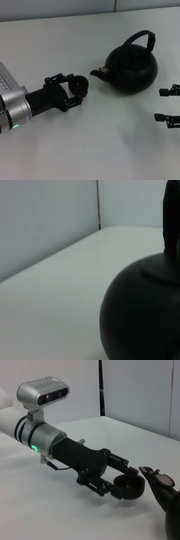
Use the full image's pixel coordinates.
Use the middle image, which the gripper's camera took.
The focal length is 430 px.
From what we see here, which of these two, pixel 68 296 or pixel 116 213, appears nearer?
pixel 68 296

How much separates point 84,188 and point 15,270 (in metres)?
0.226

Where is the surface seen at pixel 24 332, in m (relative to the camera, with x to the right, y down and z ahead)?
(-0.063, 0.061, 0.414)

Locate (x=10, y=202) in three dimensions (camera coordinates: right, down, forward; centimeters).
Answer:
(-10.4, -8.9, 56.0)

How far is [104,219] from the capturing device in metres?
0.800

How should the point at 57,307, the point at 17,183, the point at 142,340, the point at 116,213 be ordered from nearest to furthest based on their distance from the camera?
the point at 142,340
the point at 57,307
the point at 17,183
the point at 116,213

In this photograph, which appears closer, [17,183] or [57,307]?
[57,307]

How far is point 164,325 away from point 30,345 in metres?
0.165

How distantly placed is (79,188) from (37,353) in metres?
0.403

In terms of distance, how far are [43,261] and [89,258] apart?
0.067 metres

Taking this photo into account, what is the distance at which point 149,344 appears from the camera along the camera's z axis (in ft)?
0.878

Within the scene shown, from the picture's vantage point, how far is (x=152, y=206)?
0.755 metres

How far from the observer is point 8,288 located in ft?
1.746

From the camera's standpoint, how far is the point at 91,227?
30.25 inches

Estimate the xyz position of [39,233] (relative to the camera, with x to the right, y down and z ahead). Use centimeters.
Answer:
(-7.4, -5.4, 62.7)

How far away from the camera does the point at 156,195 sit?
0.746 meters

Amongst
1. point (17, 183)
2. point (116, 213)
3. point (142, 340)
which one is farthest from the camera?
point (116, 213)

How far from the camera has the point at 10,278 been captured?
0.566 m

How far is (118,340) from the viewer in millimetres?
289

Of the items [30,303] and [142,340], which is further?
[30,303]

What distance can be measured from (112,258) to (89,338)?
0.241 meters

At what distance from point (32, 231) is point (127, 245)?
156 millimetres

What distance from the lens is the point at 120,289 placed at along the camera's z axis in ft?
0.982
